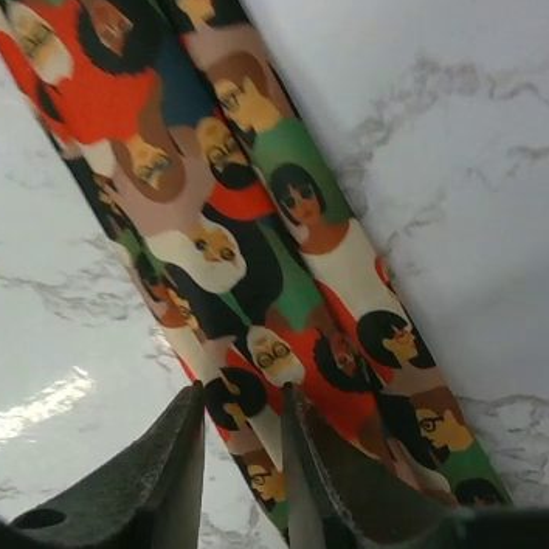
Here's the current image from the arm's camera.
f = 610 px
Should the TCP slide left or right to align with the fabric at (131, 45)? Reply in plain English.
That's left.
Ignoring left-right and up-down, how far ahead of the fingers along the gripper's pointing direction is the fabric at (131, 45)? Roughly is fine. Reply in plain English.
The fabric at (131, 45): 4 centimeters.
